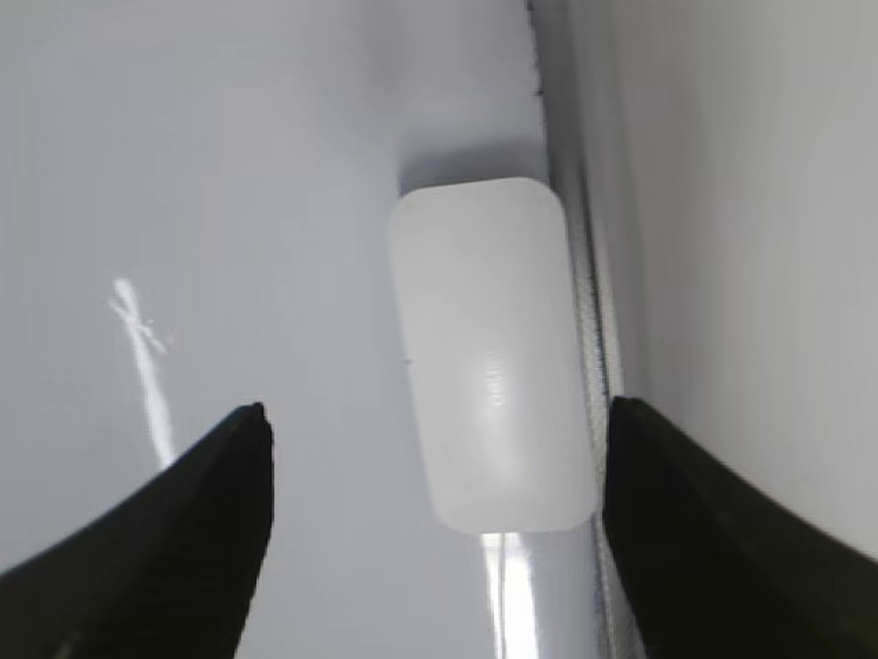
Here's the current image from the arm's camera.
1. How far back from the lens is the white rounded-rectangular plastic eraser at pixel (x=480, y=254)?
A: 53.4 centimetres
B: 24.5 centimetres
B
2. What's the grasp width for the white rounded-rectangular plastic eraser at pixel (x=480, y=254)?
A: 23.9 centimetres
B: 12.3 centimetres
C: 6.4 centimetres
C
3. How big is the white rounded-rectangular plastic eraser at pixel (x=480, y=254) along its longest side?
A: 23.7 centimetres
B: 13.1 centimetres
B
